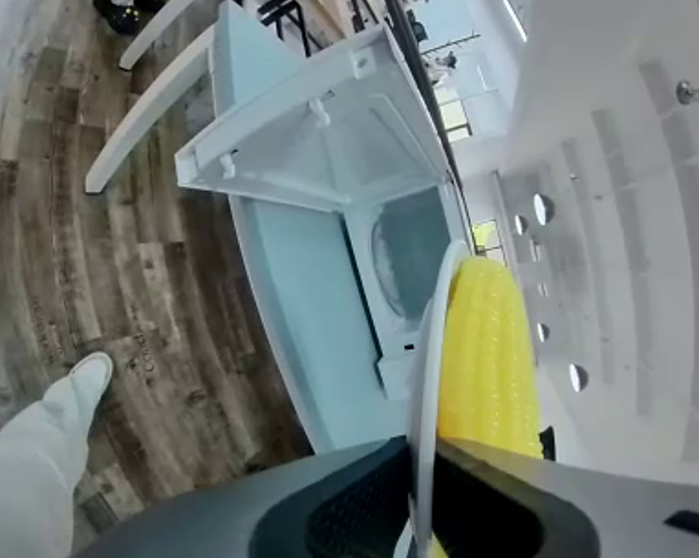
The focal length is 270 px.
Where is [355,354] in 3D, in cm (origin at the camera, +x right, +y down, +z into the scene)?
(1.0, 14.6, 53.2)

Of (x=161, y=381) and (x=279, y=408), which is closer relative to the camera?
(x=161, y=381)

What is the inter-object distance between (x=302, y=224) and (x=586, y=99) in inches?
206.62

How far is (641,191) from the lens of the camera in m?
2.628

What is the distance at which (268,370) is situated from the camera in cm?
128.4

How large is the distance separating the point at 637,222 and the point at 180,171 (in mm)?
5324

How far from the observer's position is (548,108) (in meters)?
3.435

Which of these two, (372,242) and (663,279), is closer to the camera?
(372,242)

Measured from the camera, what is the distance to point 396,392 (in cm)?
55.4

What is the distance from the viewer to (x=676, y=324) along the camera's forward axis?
2.195 m

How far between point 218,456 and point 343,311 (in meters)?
0.879

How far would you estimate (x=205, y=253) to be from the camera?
1.177m

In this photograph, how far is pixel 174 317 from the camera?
989mm

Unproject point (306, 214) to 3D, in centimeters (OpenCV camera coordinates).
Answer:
(-7.9, -11.5, 51.0)

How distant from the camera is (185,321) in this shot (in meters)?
1.022

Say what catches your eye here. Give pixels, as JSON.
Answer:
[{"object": "plate", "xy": [429, 392]}, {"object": "corn", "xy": [489, 355]}]

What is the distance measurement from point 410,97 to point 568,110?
5.387 metres

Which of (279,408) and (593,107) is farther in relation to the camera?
(593,107)
